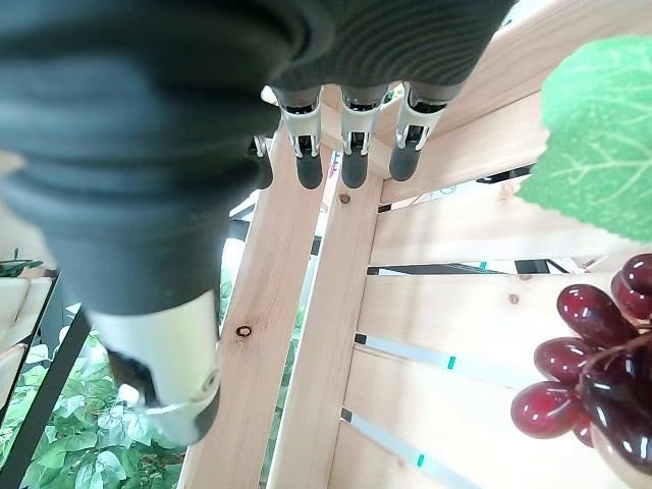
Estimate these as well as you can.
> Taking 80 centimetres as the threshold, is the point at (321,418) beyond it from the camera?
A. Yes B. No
B
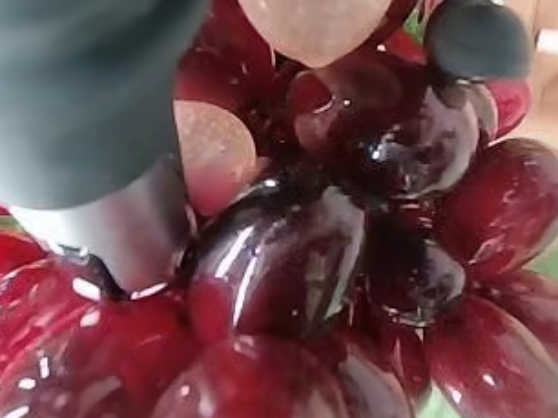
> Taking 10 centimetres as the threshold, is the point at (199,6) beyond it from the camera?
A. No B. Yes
A
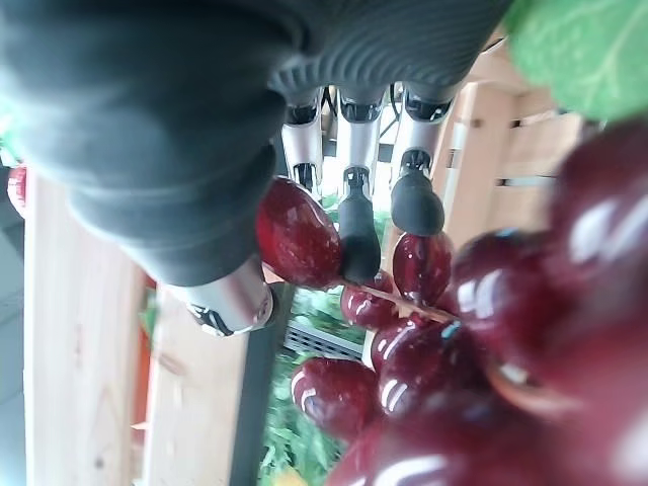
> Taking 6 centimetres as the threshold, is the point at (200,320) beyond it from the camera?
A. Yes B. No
A
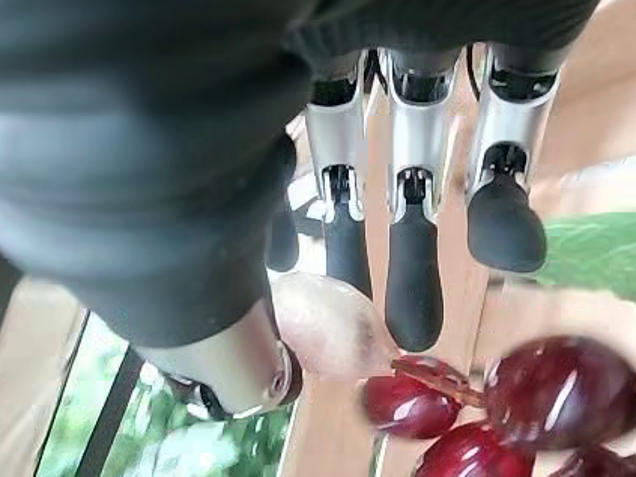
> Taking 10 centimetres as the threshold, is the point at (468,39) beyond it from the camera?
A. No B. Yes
A
